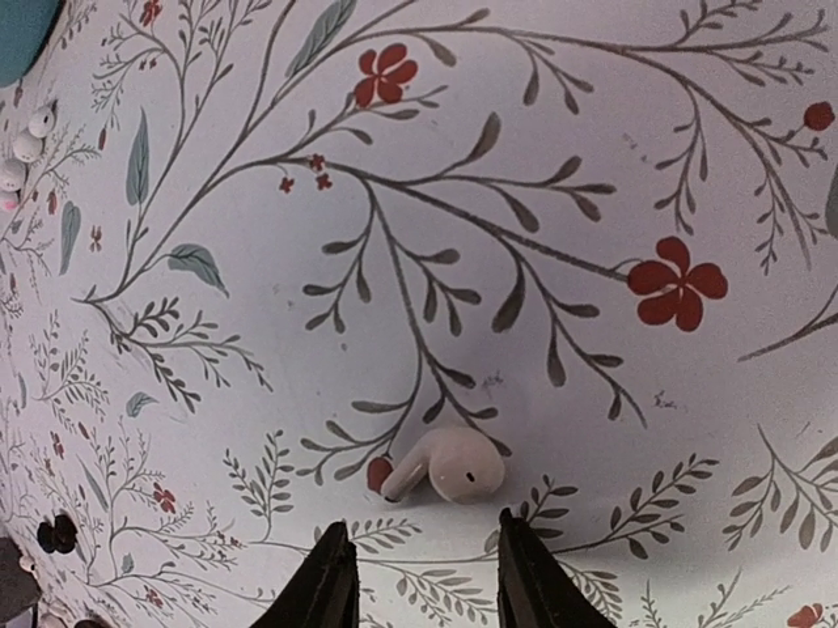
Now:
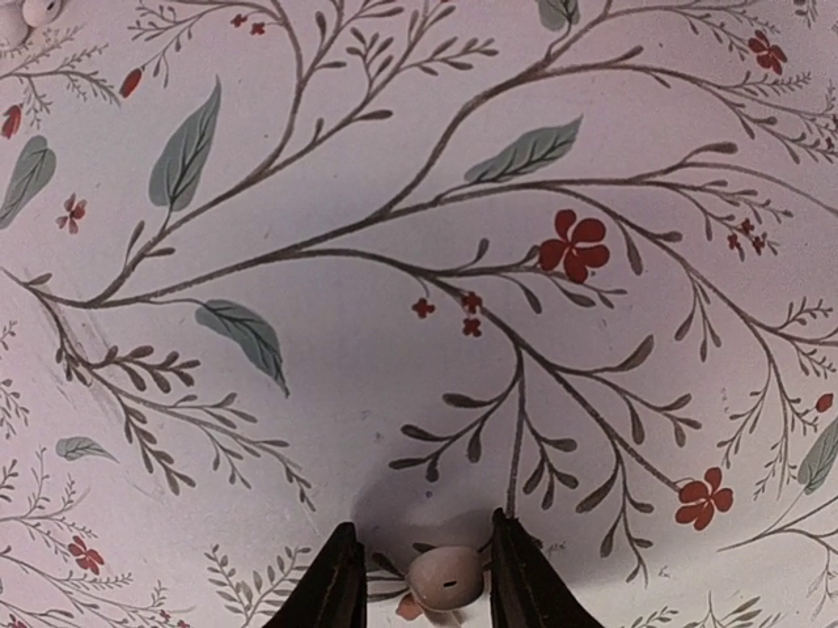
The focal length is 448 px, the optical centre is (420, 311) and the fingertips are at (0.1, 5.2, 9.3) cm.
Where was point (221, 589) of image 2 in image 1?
[243, 493]
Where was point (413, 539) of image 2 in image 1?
[350, 397]
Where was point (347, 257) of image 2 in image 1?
[233, 175]
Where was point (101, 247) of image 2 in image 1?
[114, 250]
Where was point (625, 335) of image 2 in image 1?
[462, 125]
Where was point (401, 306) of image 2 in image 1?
[273, 191]
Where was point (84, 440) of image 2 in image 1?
[138, 395]
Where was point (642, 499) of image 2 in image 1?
[575, 300]
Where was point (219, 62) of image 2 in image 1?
[139, 97]
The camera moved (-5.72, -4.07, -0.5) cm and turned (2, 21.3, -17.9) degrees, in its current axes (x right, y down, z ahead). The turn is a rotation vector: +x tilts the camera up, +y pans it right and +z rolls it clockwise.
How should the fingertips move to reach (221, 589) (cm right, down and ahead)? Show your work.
In image 1: (243, 493)
Lens distortion: significant, but it mostly cancels in the depth
Without the rotation = (243, 493) rotated by (-2, -21.3, 17.9) degrees = (-73, 454)
Parallax in x = -73 - 221 = -294 px
Pixels from centre = -73 - 420 = -493 px
Depth = (focal length × move right - pixels from centre × move ahead) / parallax = (448 × (-5.72) - (-493) × (-0.5)) / (-294) = (-2562.56 - 246.5) / (-294) = -2809.06 / (-294) = 9.6 cm
Right of the camera ≈ -5.3 cm
Down from the camera ≈ 7.5 cm
Offset = (right, down, depth) - fingertips = (-5.3, 7.5, 9.6) - (0.1, 5.2, 9.3) = (-5.4, 2.3, 0.3) cm
Between the fingers? no
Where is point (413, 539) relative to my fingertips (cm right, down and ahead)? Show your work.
In image 1: (350, 397)
Lens distortion: significant, but it mostly cancels in the depth
Without the rotation = (350, 397) rotated by (-2, -21.3, 17.9) degrees = (130, 369)
Parallax in x = 130 - 413 = -283 px
Pixels from centre = 130 - 420 = -290 px
Depth = (focal length × move right - pixels from centre × move ahead) / parallax = (448 × (-5.72) - (-290) × (-0.5)) / (-283) = (-2562.56 - 145) / (-283) = -2707.56 / (-283) = 9.6 cm
Right of the camera ≈ -0.2 cm
Down from the camera ≈ 5.3 cm
Offset = (right, down, depth) - fingertips = (-0.2, 5.3, 9.6) - (0.1, 5.2, 9.3) = (-0.3, 0.1, 0.3) cm
Between the fingers? yes
